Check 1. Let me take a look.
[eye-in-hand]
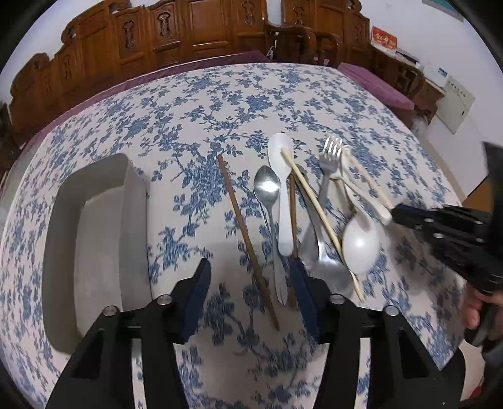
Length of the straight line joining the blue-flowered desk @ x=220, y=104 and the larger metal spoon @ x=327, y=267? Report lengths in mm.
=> 318
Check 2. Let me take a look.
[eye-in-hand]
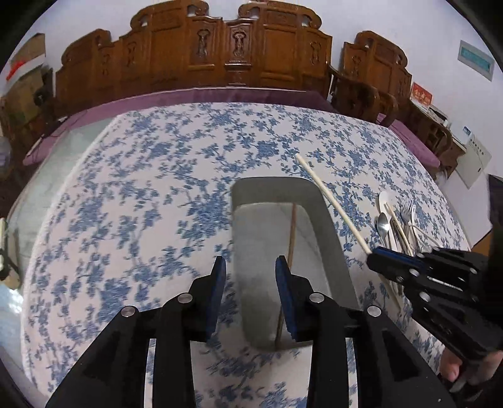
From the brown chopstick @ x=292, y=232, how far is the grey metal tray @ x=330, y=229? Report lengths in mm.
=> 57
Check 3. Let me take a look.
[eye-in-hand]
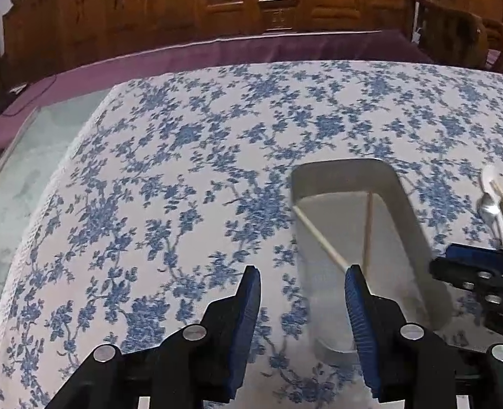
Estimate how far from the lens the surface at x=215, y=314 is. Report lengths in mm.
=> 98
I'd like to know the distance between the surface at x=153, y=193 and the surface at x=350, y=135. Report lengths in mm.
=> 303
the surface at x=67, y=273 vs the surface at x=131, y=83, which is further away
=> surface at x=131, y=83
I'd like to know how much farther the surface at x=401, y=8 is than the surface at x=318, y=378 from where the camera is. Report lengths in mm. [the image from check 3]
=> 790
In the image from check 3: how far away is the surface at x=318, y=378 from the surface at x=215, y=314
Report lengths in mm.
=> 191
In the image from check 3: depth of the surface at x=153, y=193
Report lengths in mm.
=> 409
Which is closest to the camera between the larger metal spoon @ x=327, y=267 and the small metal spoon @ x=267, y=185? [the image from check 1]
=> larger metal spoon
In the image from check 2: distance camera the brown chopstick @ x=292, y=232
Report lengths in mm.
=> 269
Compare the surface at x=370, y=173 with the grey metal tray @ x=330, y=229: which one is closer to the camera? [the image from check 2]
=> grey metal tray @ x=330, y=229
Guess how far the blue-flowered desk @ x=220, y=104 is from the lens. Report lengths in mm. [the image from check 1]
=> 312
